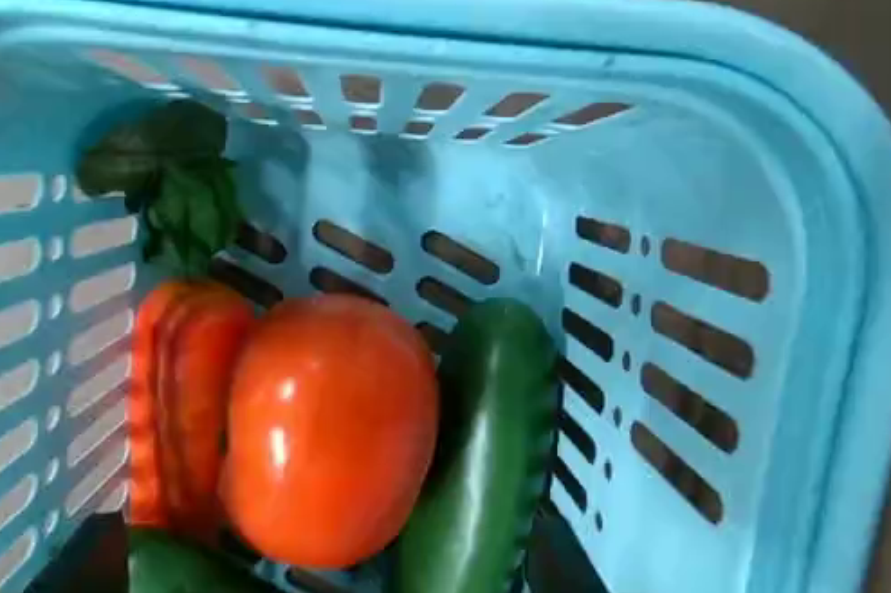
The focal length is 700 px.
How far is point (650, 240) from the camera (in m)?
0.19
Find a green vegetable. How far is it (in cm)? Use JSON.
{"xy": [460, 550], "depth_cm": 24.1}
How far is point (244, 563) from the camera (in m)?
0.25
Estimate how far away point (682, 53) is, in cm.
11.2
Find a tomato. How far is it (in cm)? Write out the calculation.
Pixel: (336, 388)
Endpoints: (318, 566), (345, 297)
Size in the image = √((345 - 318)² + (566 - 297)²) = 270 px
True size ≈ 8.5 cm
Depth = focal length · true size / size in the image = 700 · 8.5 / 270 = 22.0 cm
